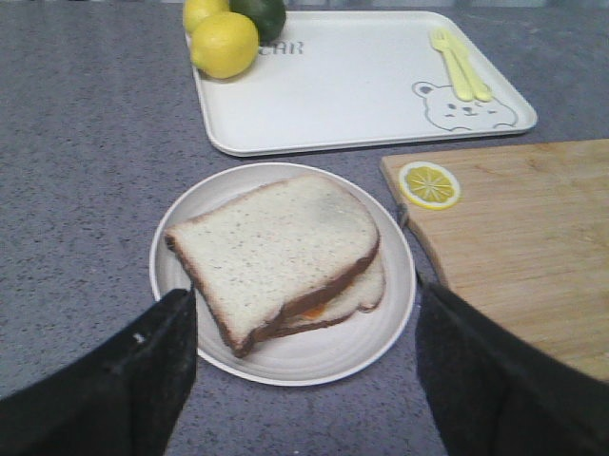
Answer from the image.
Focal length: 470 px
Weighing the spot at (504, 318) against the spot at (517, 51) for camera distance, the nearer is the spot at (504, 318).
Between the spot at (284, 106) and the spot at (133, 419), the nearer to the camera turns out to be the spot at (133, 419).
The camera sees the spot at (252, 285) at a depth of 31.2 cm.
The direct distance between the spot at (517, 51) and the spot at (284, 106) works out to 37.7 cm.
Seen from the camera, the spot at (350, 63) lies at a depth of 59.6 cm.
